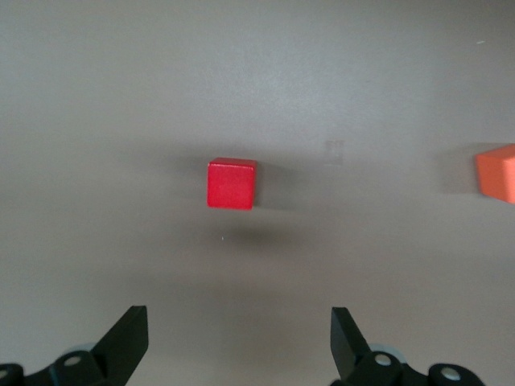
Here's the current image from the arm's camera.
Q: Scanning the photo from the right edge inward, does the orange block at (496, 164) show up later than the red block at (231, 176)?
A: no
Q: Which side should I shove the orange block at (496, 164) from, left or right, so it slides out of the frame across the more distant side edge?
A: right
